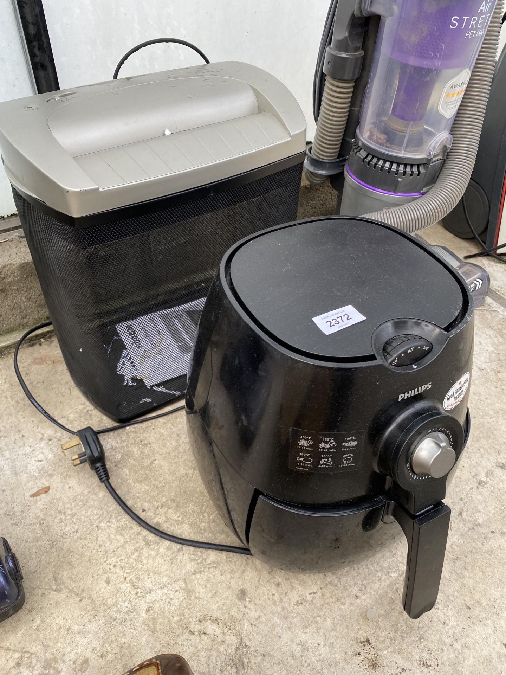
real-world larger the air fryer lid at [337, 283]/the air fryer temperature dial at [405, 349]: the air fryer lid
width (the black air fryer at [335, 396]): 10 inches
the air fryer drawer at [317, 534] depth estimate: 27 inches
